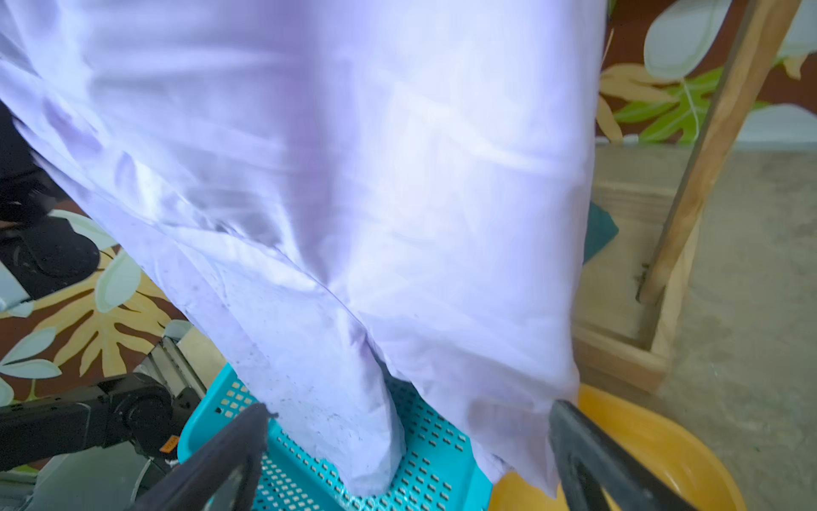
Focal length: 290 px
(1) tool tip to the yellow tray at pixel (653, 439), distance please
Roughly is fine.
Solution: Approximately 0.28 m.
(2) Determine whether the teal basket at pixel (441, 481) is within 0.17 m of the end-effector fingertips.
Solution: No.
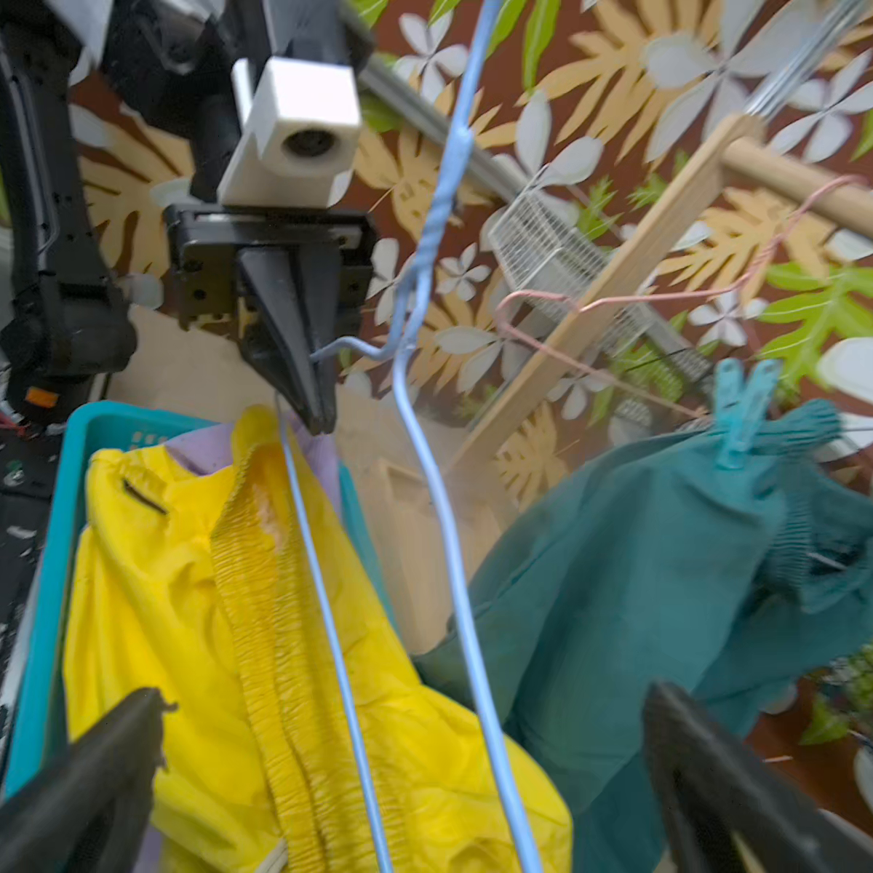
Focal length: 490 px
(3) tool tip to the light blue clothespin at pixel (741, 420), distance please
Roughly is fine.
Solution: Approximately 0.25 m.
